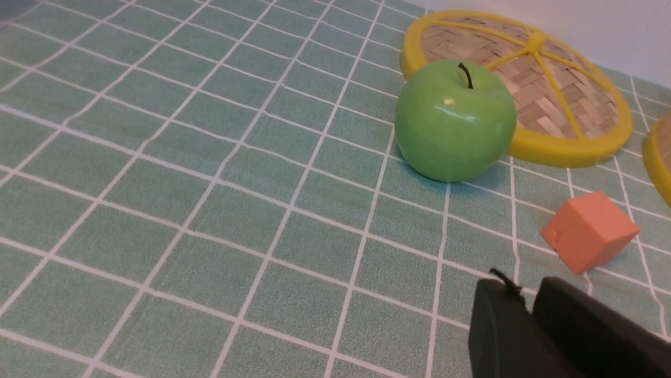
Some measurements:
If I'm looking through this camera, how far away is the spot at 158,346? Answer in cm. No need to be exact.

21 centimetres

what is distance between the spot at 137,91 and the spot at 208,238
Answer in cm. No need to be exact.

13 centimetres

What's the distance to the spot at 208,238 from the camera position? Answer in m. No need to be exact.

0.26 metres

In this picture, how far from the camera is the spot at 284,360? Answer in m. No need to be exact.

0.22 metres

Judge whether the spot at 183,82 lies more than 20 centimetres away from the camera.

Yes

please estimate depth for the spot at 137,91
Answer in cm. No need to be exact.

32 centimetres

